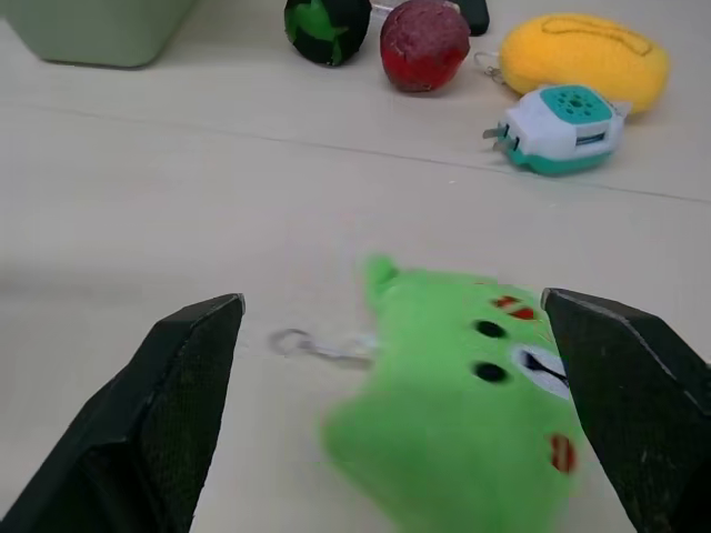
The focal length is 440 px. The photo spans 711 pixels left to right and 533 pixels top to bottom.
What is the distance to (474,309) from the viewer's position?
0.170 m

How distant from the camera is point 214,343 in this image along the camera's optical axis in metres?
0.083

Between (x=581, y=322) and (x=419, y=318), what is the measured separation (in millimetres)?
87

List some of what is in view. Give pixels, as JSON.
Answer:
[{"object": "keyring", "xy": [298, 343]}]

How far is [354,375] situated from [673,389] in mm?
121

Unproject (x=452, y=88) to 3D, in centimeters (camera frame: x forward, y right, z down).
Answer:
(32.0, 7.5, -13.1)

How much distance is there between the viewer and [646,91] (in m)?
0.296

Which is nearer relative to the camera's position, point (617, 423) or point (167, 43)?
point (617, 423)

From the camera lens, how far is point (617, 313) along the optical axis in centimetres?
7.9

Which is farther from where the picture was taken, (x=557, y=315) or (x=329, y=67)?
(x=329, y=67)

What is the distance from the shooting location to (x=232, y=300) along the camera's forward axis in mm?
95

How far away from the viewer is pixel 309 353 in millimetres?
179

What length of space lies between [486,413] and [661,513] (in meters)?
0.074

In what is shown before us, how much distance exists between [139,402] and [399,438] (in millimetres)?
94

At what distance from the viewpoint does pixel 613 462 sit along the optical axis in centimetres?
7.5

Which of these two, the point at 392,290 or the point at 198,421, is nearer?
the point at 198,421

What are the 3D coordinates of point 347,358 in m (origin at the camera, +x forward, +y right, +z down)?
(0.179, -0.001, 0.038)

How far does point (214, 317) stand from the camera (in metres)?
0.083
